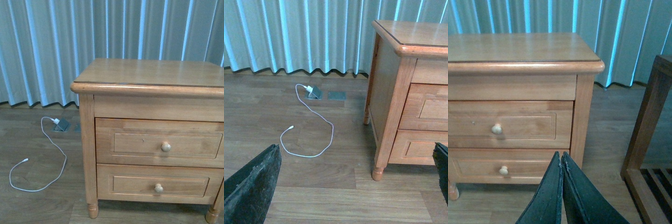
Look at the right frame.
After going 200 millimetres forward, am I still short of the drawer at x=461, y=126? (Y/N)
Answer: Y
